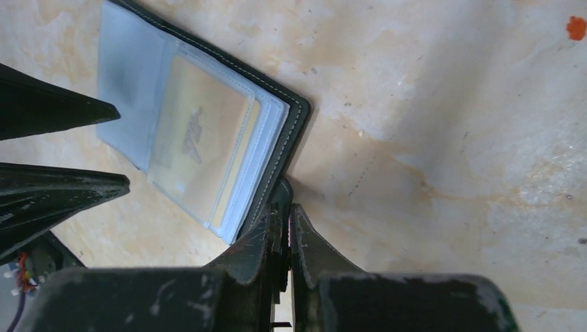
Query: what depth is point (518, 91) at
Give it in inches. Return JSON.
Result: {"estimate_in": 4.0}
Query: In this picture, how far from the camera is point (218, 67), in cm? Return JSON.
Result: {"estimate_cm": 15.7}
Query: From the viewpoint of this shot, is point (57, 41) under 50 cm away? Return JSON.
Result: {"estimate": true}
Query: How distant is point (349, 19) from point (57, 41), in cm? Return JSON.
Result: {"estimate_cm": 24.3}
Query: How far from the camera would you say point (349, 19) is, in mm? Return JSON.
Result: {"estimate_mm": 124}
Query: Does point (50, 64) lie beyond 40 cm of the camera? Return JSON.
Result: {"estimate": false}
